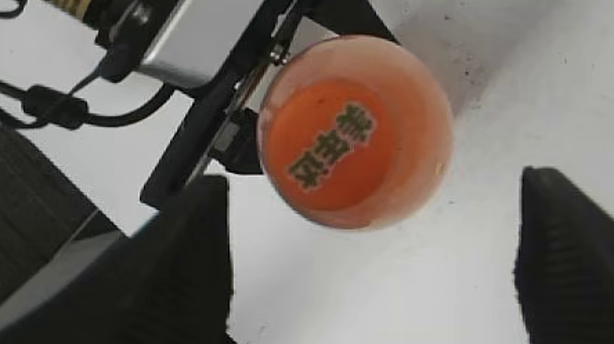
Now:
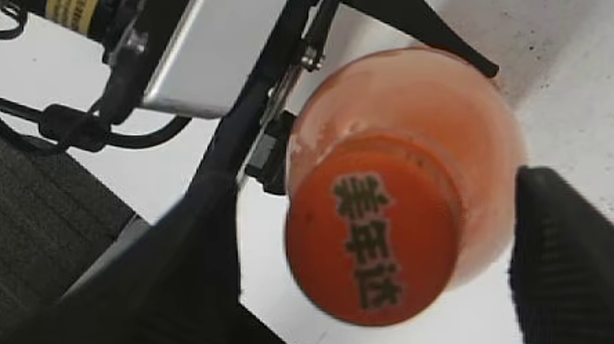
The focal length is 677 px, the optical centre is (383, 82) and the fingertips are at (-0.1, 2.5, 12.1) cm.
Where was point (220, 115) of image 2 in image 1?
[201, 87]
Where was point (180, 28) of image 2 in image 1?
[180, 5]
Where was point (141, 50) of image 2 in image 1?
[145, 21]
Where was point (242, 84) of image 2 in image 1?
[219, 66]
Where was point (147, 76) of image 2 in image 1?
[146, 43]
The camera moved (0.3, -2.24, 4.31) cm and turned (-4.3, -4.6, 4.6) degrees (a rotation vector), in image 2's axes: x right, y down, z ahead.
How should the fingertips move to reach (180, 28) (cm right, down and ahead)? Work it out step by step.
In image 1: (180, 5)
Lens distortion: small
With the camera's turn undone = (180, 5) rotated by (4.3, 4.6, -4.6) degrees = (229, -31)
Shift in y = -31 − 28 = -59 px
Pixels from centre = -31 − 82 = -113 px
Depth = (focal length × move down − pixels from centre × move ahead) ÷ shift = (677 × (-2.24) − (-113) × 4.31) ÷ (-59) = (-1516.48 − (-487.03)) ÷ (-59) = -1029.45 ÷ (-59) = 17.4 cm
Right of the camera = (x − centre x) × depth ÷ focal length = (180 − 383) × 17.4 ÷ 677 = -5.2 cm
Down from the camera = (y − centre y) × depth ÷ focal length = (28 − 82) × 17.4 ÷ 677 = -1.4 cm
From the fingertips = (right, down, depth) − fingertips = (-5.2, -1.4, 17.4) − (-0.1, 2.5, 12.1) = (-5.1, -3.9, 5.3) cm
Would closing now pinch that exact spot? no
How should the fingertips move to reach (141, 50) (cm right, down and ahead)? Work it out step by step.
In image 1: (145, 21)
Lens distortion: small
With the camera's turn undone = (145, 21) rotated by (4.3, 4.6, -4.6) degrees = (197, -12)
Shift in y = -12 − 50 = -62 px
Pixels from centre = -12 − 82 = -94 px
Depth = (focal length × move down − pixels from centre × move ahead) ÷ shift = (677 × (-2.24) − (-94) × 4.31) ÷ (-62) = (-1516.48 − (-405.14)) ÷ (-62) = -1111.34 ÷ (-62) = 17.9 cm
Right of the camera = (x − centre x) × depth ÷ focal length = (141 − 383) × 17.9 ÷ 677 = -6.4 cm
Down from the camera = (y − centre y) × depth ÷ focal length = (50 − 82) × 17.9 ÷ 677 = -0.8 cm
From the fingertips = (right, down, depth) − fingertips = (-6.4, -0.8, 17.9) − (-0.1, 2.5, 12.1) = (-6.3, -3.3, 5.8) cm
Would closing now pinch that exact spot? no
